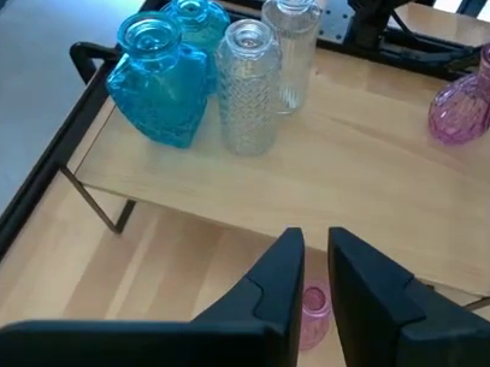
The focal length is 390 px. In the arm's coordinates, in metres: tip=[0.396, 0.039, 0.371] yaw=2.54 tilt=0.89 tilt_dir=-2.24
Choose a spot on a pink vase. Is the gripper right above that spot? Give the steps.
Pink vase: at (464, 105)
Where the gripper would land: (259, 365)
Offset right in the image: about 0.187 m
Offset up in the image: about 0.215 m
Image right, in the arm's axes = (cos(yaw), sin(yaw)) = (cos(2.54), sin(2.54)) = (-0.824, 0.566)
Image up, in the arm's axes = (-sin(yaw), cos(yaw)) = (-0.566, -0.824)
Move = offset right * image right + offset up * image up = 0.187 * (-0.824, 0.566) + 0.215 * (-0.566, -0.824) = (-0.276, -0.071) m
Goal = tip + move = (0.396, 0.039) + (-0.276, -0.071) = (0.120, -0.032) m
Distance to move = sqrt((-0.276)^2 + (-0.071)^2) = 0.285 m
Lined up (within 0.02 m)? 0.285 >= 0.02, so no
